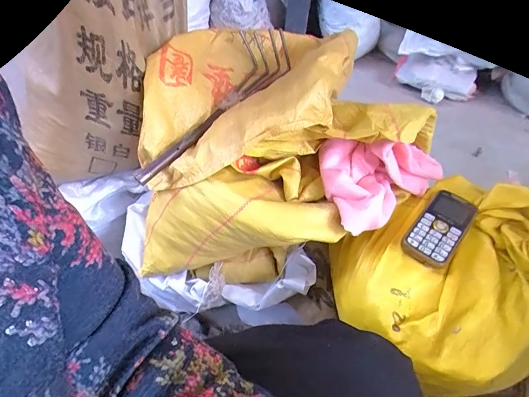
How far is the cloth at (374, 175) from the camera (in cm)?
46.9
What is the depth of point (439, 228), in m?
0.440
